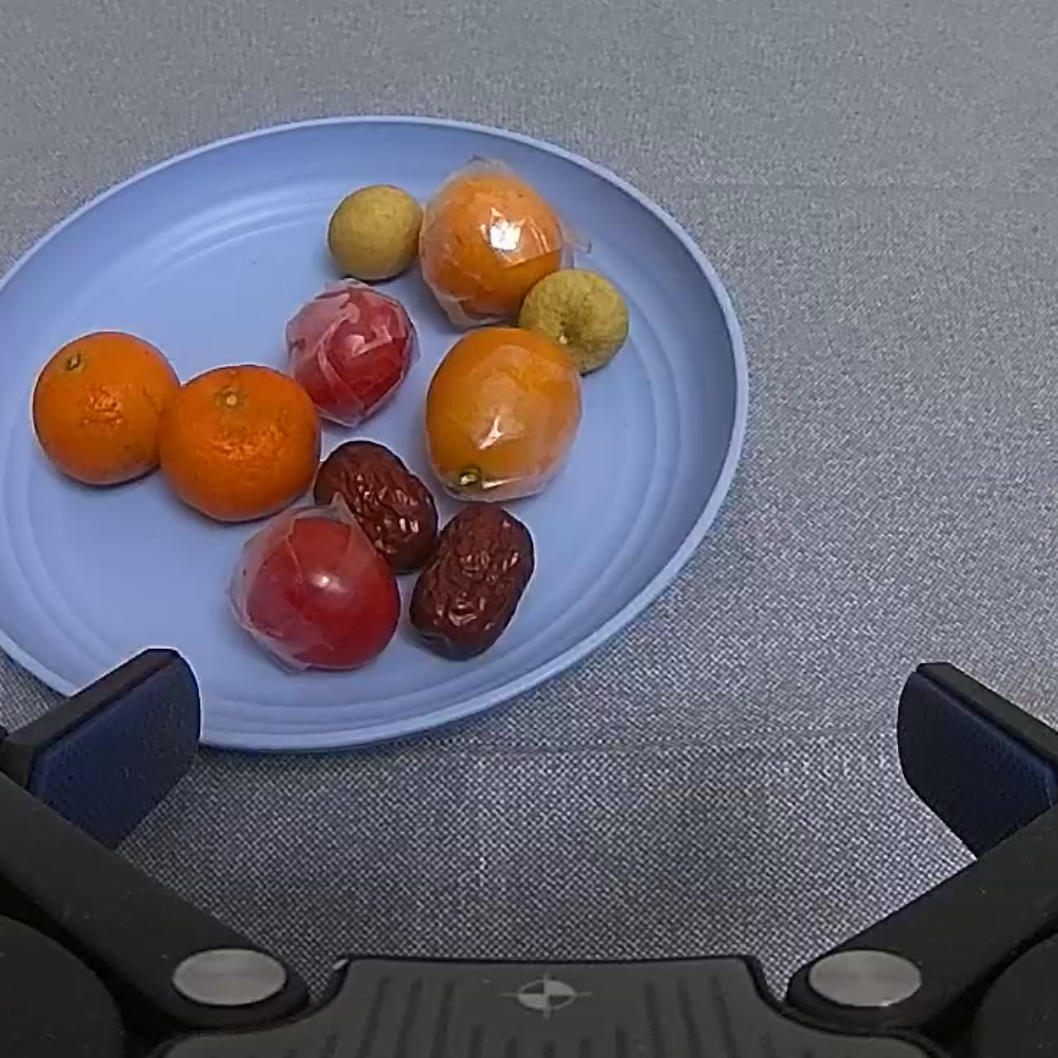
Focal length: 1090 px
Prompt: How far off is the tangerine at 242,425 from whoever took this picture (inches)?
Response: 9.2 inches

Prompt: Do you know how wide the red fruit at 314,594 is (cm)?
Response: 3.1 centimetres

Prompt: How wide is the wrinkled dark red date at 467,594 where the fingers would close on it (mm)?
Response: 20 millimetres

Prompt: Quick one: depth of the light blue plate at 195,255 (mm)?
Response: 307 millimetres

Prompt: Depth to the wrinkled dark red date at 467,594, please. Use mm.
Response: 217 millimetres

